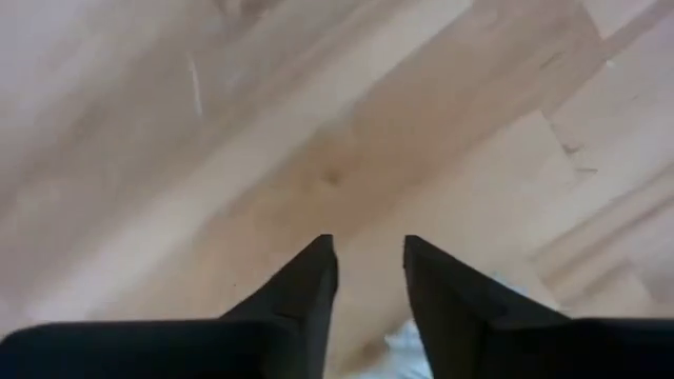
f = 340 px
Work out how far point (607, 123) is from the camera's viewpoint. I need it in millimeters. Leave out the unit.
141
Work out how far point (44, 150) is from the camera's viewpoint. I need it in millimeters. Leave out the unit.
124
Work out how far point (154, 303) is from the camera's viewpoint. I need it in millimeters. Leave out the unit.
139
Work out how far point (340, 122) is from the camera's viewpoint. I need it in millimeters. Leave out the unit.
132
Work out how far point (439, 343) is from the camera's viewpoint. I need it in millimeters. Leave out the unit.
78
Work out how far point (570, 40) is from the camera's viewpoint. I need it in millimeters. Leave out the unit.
134
